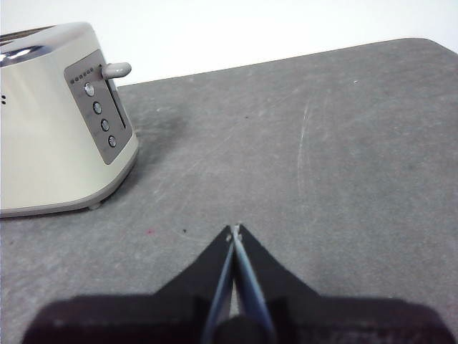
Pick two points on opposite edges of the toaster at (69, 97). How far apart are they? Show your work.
Actual size ≈ 19.8 cm
Edge pixels: (69, 24), (69, 209)
Size in pixels = 209 - 24 = 185 px
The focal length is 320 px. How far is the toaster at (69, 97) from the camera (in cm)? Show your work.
Depth = focal length × actual size / size in pixels = 320 × 19.8 / 185 = 34.2 cm
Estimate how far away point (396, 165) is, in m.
0.341
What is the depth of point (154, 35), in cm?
71.6
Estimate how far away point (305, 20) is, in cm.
68.4
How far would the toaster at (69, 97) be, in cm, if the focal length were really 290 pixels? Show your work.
Depth = focal length × actual size / size in pixels = 290 × 19.8 / 185 = 31.0 cm
